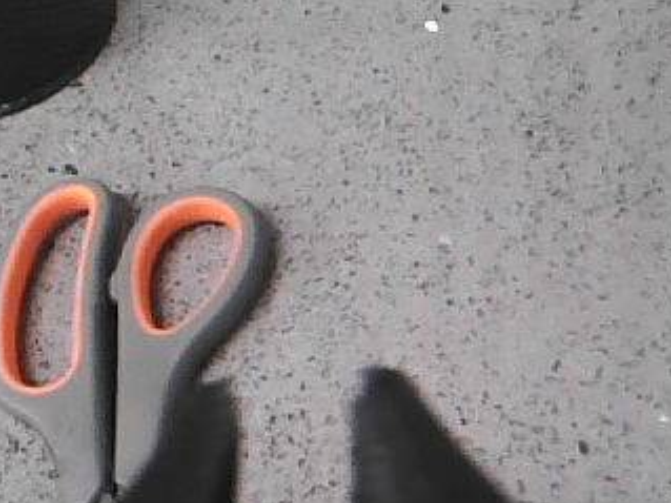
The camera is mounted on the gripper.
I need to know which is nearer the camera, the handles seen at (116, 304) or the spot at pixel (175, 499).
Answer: the spot at pixel (175, 499)
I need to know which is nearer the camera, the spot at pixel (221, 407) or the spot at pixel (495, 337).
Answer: the spot at pixel (221, 407)
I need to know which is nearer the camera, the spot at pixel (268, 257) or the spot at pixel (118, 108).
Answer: the spot at pixel (268, 257)
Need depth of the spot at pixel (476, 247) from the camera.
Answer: about 0.273 m
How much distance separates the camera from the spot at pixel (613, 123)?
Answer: about 0.288 m
